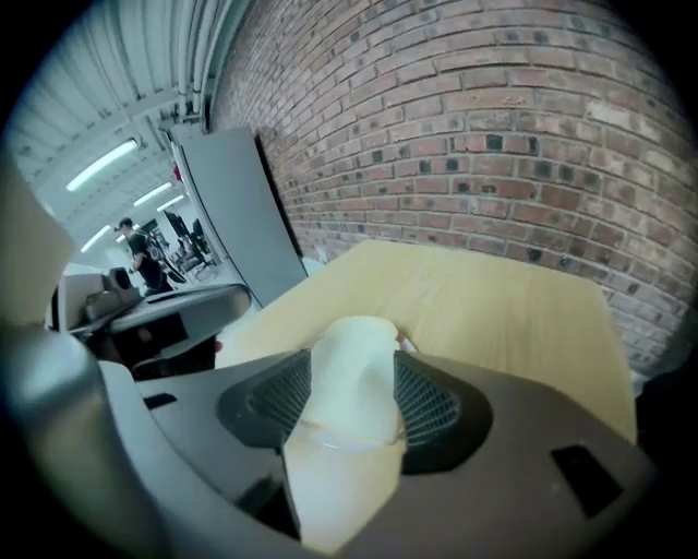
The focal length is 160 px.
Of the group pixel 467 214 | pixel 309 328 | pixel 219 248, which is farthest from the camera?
pixel 219 248

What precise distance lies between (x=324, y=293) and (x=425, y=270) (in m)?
0.224

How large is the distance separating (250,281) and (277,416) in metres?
1.444

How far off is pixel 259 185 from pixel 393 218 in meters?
1.078

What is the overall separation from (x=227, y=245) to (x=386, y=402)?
1.357 meters

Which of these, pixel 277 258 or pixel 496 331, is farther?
pixel 277 258

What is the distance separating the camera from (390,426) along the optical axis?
0.407 feet

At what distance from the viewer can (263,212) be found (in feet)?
3.849

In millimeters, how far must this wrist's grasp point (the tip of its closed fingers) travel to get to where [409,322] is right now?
161

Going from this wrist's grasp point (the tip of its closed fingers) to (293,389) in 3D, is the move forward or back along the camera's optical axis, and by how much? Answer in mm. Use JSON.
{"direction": "back", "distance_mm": 28}

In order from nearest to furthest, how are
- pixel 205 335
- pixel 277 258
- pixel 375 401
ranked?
1. pixel 205 335
2. pixel 375 401
3. pixel 277 258

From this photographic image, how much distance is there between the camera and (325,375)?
18.7 centimetres

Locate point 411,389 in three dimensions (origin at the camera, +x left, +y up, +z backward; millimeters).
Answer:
(-35, -63, -79)

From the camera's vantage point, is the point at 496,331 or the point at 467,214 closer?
the point at 496,331

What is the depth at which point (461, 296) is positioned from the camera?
24.8 cm

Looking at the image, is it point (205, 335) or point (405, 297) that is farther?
point (405, 297)

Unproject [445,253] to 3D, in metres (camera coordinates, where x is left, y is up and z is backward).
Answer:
(-0.232, 0.055, -0.367)

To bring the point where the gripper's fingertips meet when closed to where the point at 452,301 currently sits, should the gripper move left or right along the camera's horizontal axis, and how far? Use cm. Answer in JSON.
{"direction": "right", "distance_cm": 17.4}

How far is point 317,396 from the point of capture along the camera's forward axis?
16.6cm

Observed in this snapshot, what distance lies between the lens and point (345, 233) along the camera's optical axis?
3.058 feet

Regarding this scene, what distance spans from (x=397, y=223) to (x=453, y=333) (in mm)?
548

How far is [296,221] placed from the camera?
1286 mm

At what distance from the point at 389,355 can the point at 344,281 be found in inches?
8.38

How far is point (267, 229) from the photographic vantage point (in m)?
1.244

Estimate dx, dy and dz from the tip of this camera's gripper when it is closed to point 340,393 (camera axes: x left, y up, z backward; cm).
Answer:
(0.4, -8.0, -5.8)

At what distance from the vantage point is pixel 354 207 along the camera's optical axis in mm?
767

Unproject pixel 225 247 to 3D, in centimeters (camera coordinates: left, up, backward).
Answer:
(92.8, 21.8, -104.5)
